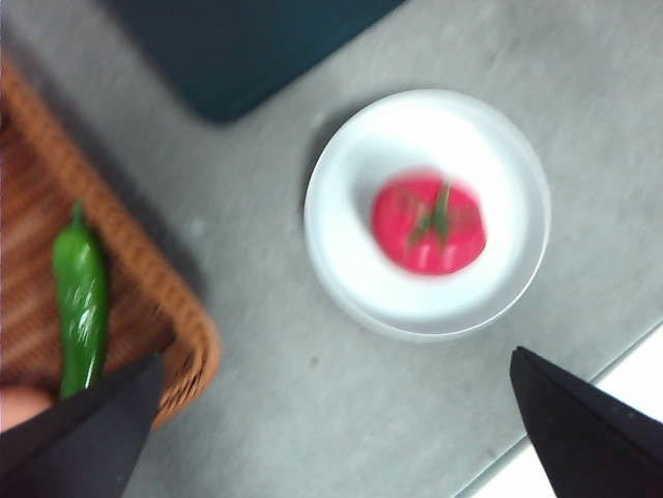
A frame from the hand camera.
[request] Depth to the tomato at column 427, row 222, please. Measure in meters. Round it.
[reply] 0.32 meters
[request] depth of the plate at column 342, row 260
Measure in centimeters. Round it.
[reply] 37 centimeters
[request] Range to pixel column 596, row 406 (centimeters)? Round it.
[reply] 9 centimeters
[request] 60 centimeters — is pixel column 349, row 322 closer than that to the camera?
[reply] Yes
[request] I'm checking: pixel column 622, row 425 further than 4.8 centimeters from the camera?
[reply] Yes
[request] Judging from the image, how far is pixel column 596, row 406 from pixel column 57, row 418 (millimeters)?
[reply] 101 millimeters
